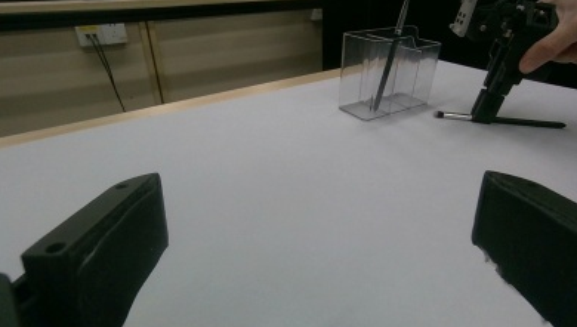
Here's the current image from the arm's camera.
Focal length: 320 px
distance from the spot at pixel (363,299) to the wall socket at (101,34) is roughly 1430 millimetres
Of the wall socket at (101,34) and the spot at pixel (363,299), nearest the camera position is the spot at pixel (363,299).
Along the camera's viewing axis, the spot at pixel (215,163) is 325 millimetres out.
